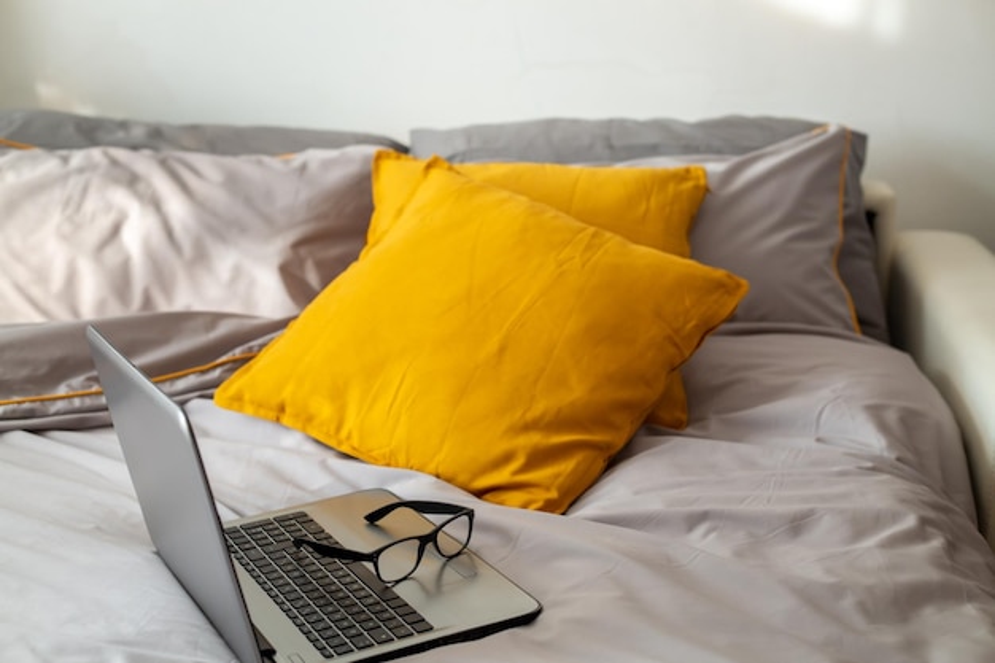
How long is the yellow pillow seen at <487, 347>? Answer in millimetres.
approximately 634 mm
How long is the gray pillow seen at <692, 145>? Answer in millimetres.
approximately 699 mm
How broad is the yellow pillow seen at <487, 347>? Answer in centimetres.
approximately 40.5 cm
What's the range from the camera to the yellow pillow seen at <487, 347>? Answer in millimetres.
approximately 2269 mm
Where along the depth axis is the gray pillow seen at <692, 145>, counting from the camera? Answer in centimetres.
approximately 285.0 cm
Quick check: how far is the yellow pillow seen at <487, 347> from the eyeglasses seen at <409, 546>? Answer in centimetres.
approximately 37.5 cm
